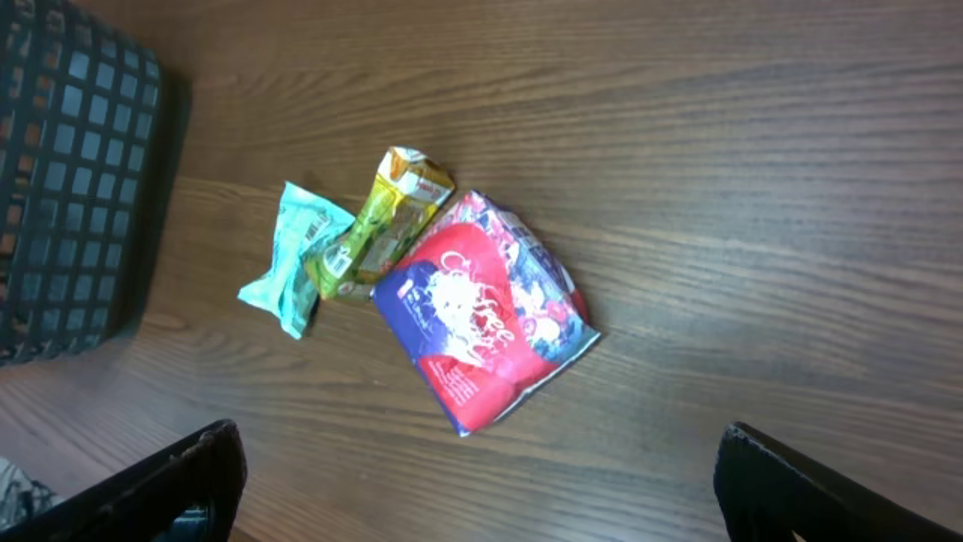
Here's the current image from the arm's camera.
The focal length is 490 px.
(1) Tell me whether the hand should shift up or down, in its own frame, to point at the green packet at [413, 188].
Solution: To aim directly at the green packet at [413, 188], the end effector must shift, in its own frame, down.
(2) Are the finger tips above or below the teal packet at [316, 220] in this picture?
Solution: The finger tips appear below the teal packet at [316, 220] in the picture.
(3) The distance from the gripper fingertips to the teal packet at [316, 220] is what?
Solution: The distance separating the teal packet at [316, 220] from the fingertips is 38.7 centimeters.
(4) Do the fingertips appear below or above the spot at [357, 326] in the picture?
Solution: In the picture, the fingertips are below the spot at [357, 326].
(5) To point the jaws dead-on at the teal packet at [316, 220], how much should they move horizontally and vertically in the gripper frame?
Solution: Aligning the claw with the teal packet at [316, 220] in the gripper frame takes 14.9 centimeters left and 7.3 centimeters down.
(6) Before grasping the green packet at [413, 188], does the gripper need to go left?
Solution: Yes
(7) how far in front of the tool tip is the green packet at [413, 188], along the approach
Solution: The forward distance from the fingertips along the tool axis to the green packet at [413, 188] is 29.4 centimeters.
